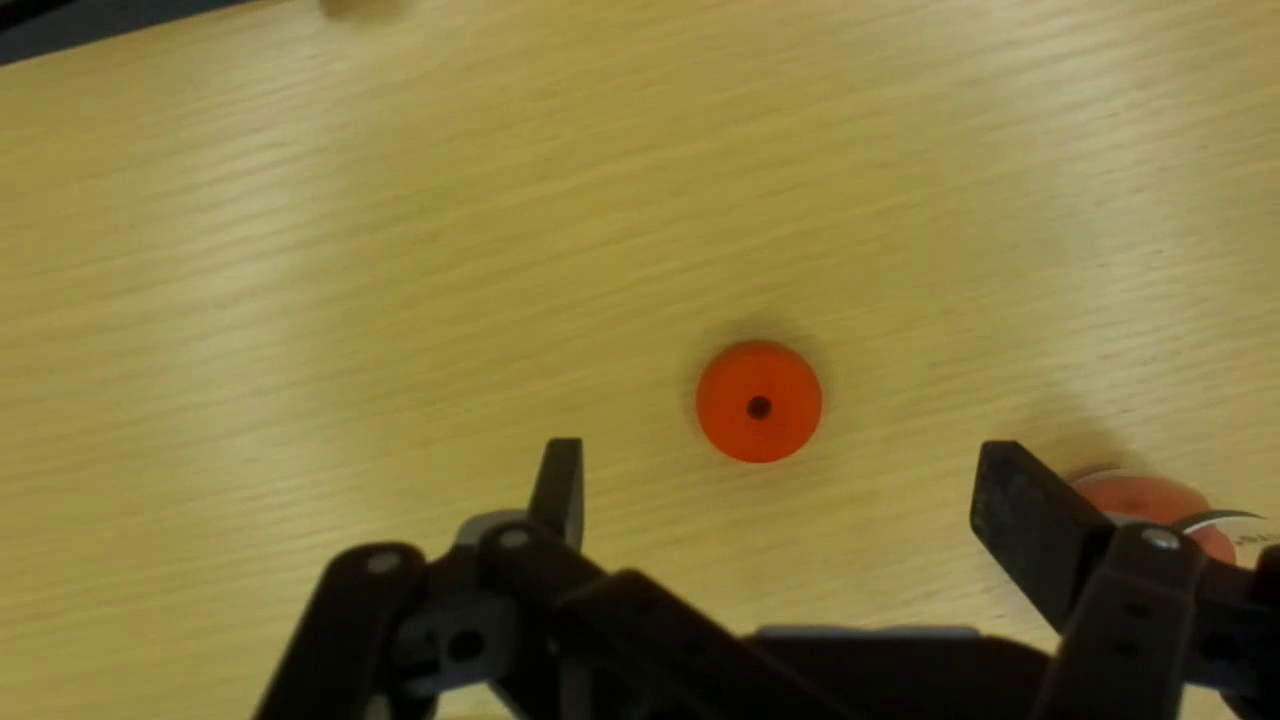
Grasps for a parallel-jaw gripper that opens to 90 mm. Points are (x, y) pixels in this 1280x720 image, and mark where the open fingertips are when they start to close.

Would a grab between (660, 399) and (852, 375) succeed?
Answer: Yes

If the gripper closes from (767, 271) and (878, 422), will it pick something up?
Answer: No

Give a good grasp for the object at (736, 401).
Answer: [[665, 432], [850, 362]]

